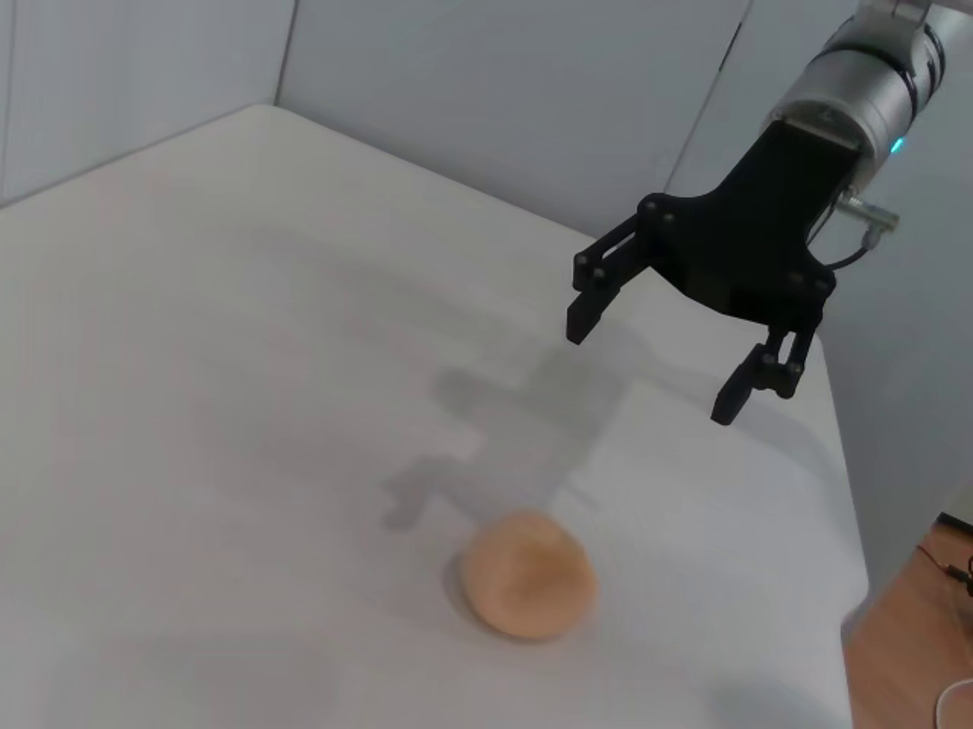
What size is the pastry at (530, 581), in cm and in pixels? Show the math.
Real span ≈ 7.0 cm
Edge pixels: (479, 530), (575, 626)
Span in the image = √((575 − 479)² + (626 − 530)²) = 136 px
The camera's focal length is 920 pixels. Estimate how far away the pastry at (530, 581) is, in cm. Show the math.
Depth = focal length × real span / span in the image = 920 × 7.0 / 136 = 47.4 cm
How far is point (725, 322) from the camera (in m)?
0.829
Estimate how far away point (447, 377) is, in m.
0.598
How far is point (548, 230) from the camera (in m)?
0.875
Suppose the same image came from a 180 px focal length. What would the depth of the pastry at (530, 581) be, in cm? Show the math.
Depth = focal length × real span / span in the image = 180 × 7.0 / 136 = 9.3 cm
